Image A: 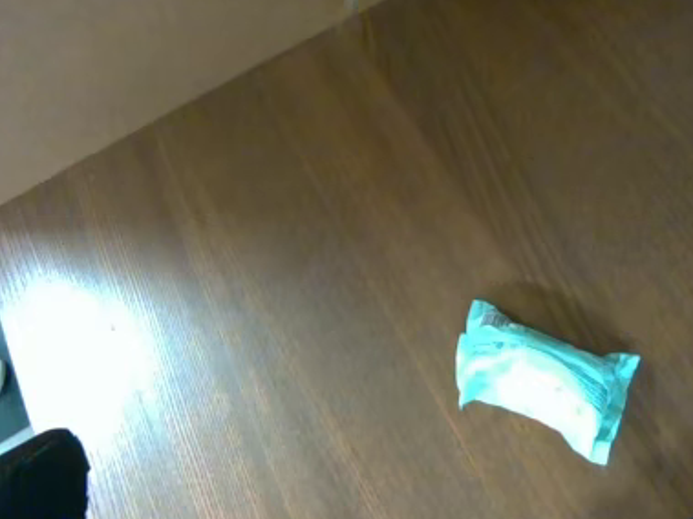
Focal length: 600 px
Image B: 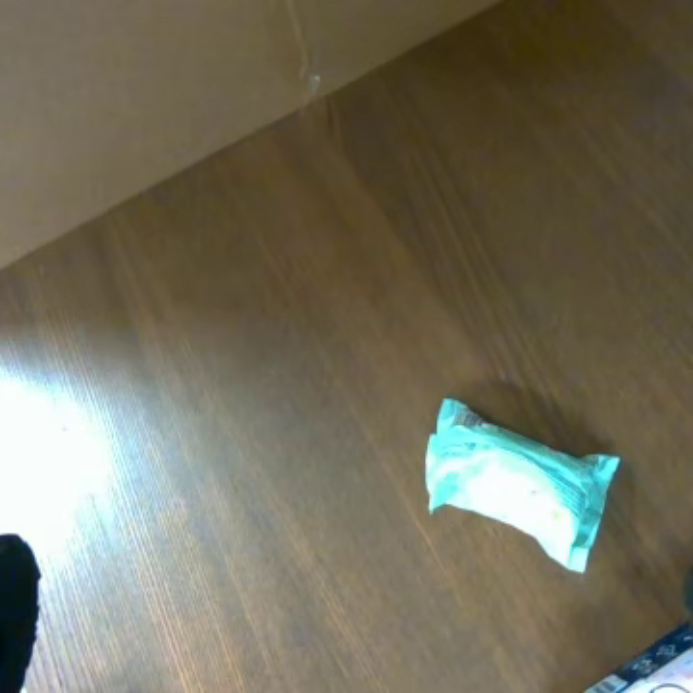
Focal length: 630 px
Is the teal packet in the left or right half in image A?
right
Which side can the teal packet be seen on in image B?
right
